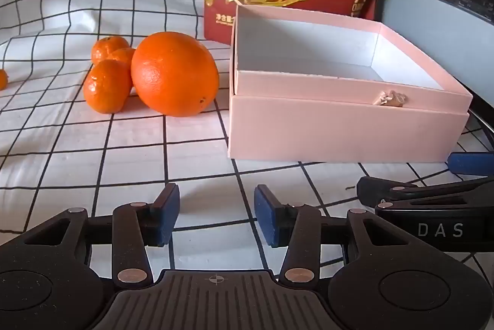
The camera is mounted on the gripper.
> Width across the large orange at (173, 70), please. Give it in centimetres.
about 7.0 centimeters
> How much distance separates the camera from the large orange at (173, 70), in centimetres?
about 20.7 centimeters
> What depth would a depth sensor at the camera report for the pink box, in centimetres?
about 16.6 centimeters
